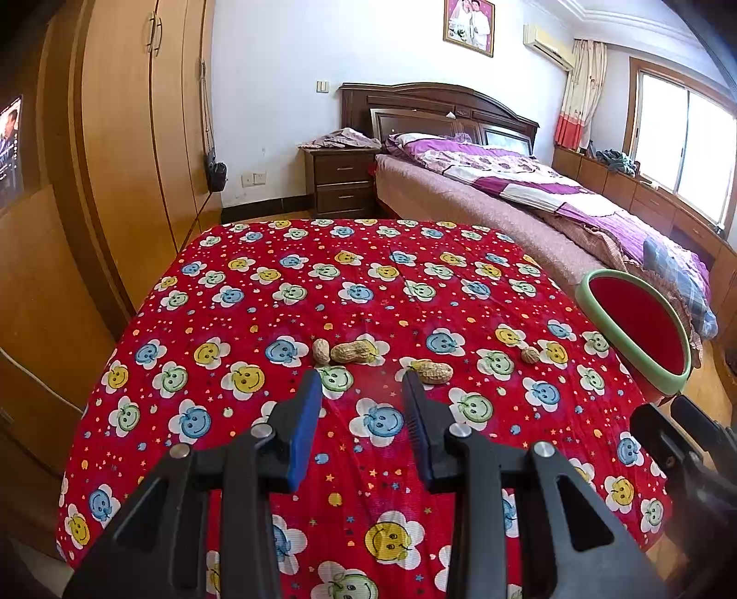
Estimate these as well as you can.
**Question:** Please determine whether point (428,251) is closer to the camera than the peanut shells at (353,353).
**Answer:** Nope

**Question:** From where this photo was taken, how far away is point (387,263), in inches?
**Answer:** 14.4 inches

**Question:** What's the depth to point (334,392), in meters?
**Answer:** 0.207 meters

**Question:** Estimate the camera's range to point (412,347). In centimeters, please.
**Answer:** 24.9 centimeters

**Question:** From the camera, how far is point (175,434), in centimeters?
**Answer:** 16.3 centimeters

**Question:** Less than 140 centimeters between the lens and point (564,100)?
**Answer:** Nope

